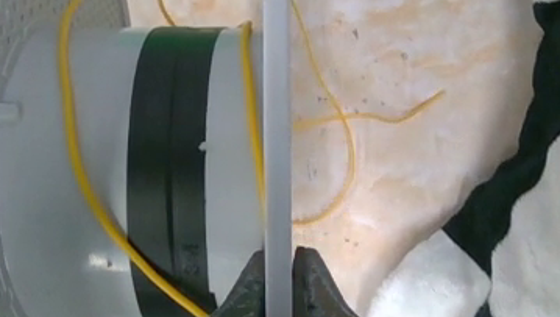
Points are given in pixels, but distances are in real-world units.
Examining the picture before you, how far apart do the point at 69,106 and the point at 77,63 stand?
1.2 centimetres

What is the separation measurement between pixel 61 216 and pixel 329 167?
0.826ft

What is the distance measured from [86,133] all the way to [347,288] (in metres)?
0.271

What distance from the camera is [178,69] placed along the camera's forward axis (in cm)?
15.3

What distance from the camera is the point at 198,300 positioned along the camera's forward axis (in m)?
0.154

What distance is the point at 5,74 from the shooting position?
0.477 ft

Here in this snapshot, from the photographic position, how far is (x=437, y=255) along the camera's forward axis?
0.351 m

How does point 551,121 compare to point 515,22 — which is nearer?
point 551,121

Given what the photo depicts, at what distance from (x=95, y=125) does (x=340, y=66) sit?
0.245 metres

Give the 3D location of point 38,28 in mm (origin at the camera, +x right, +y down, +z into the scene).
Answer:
(-56, -30, 160)

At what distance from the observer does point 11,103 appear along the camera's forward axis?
14.2cm

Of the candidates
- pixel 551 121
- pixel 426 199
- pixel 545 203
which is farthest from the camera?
pixel 426 199

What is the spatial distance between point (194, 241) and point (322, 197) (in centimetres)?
24.4

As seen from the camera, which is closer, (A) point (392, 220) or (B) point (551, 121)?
(B) point (551, 121)

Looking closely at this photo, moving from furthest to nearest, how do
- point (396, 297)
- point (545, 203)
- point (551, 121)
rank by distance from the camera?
point (396, 297) → point (551, 121) → point (545, 203)

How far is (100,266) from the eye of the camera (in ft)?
0.491

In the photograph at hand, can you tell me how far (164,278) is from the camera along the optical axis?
152mm

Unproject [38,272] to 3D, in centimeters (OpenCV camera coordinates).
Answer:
(-5.2, 2.5, 14.7)

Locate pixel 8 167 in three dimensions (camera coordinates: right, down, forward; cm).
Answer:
(-5.6, 0.2, 14.2)

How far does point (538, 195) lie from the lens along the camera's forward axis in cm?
29.3

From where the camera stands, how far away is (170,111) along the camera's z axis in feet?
0.487

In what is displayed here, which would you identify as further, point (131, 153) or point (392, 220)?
point (392, 220)

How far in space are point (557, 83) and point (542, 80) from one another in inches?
0.67
